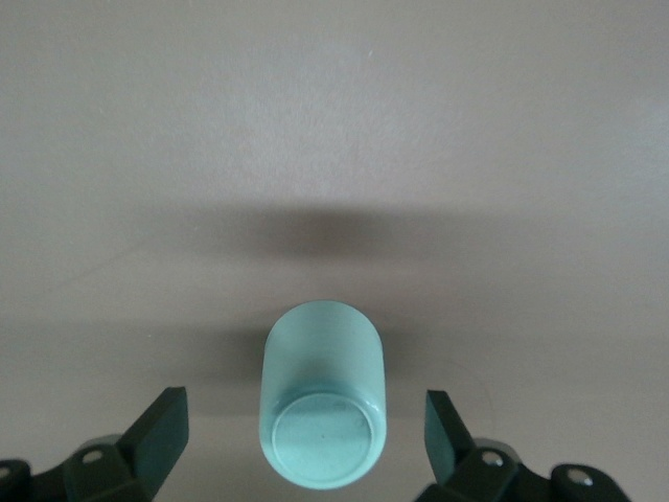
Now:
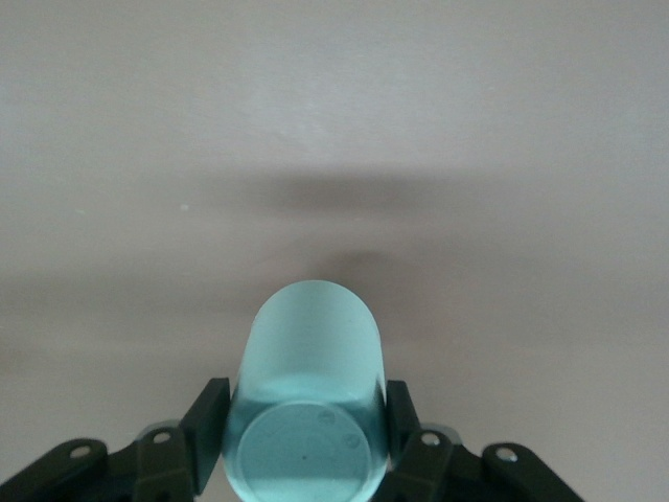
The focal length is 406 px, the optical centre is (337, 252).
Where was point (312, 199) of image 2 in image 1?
[133, 200]
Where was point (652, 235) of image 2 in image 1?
[592, 260]
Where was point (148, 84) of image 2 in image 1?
out of view
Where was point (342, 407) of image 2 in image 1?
moved
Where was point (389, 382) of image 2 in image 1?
on the gripper
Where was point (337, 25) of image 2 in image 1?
out of view
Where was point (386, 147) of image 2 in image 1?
[232, 132]
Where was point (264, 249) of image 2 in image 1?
[70, 268]
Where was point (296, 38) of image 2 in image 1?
out of view
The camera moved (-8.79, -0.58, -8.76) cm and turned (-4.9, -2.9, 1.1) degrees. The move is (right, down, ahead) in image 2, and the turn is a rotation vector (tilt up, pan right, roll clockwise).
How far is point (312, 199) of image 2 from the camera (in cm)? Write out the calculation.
Match in image 1: (133, 200)
Lens distortion: small
With the camera's turn undone = (133, 200) rotated by (4.9, 2.9, -1.1) degrees = (154, 170)
Disparity in x = 154 − 312 = -158 px
Pixels from centre = 154 − 337 = -183 px
Depth = (focal length × move right − pixels from centre × move ahead) / disparity = (406 × (-8.79) − (-183) × (-8.76)) / (-158) = (-3568.74 − 1603.08) / (-158) = -5171.82 / (-158) = 32.7 cm
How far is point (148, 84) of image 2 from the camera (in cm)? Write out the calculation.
Match in image 1: out of view, so can't triangulate
Depth by eye ≈ 30.5 cm
